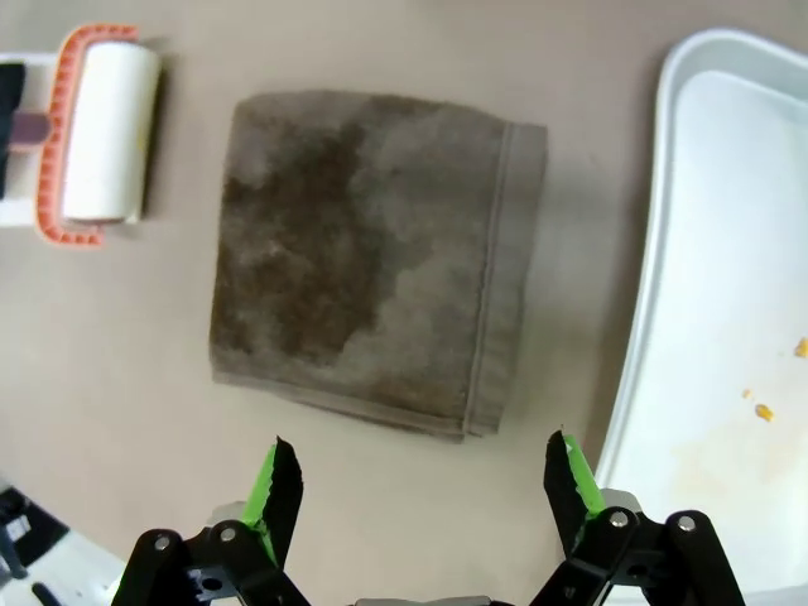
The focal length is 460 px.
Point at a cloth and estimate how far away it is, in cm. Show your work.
Pixel: (368, 253)
Opposite edges: (350, 413), (395, 96)
Apparent size = √((395 - 350)² + (413 - 96)²) = 320 px
Actual size ≈ 16.6 cm
Distance from the camera = focal length · actual size / apparent size = 460 · 16.6 / 320 = 23.9 cm
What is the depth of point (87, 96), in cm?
19.8
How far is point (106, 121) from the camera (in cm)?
20.7
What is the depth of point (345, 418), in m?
0.26
